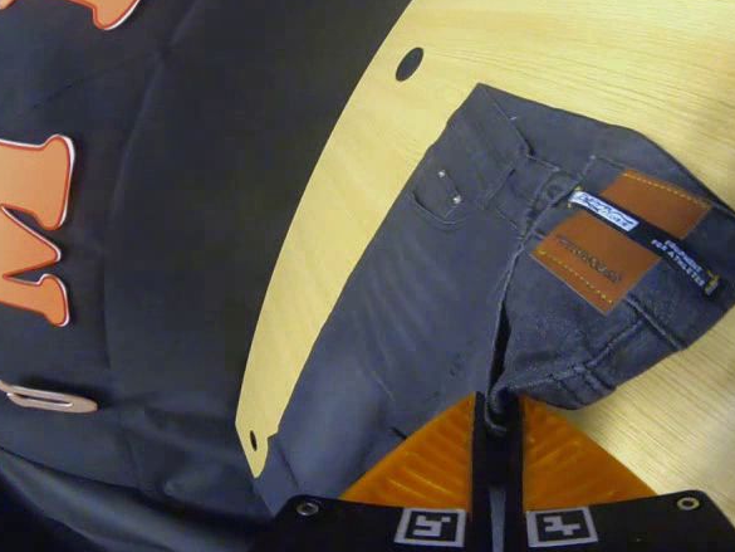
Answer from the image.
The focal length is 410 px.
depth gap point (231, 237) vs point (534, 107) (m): 0.47
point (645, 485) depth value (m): 0.07
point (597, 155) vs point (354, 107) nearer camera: point (597, 155)
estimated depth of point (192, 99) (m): 0.52
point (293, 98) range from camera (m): 0.58
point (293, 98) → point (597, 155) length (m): 0.52
